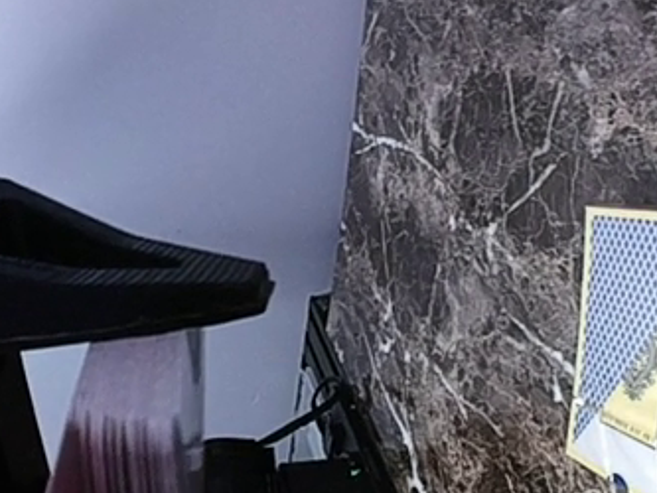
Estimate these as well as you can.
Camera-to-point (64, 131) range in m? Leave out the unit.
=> 0.506
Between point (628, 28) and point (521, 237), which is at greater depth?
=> point (521, 237)
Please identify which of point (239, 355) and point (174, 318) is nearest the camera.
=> point (174, 318)
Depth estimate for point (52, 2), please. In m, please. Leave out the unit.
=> 0.461
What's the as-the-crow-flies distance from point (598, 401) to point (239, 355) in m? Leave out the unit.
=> 0.470
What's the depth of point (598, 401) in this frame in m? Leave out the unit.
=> 0.215
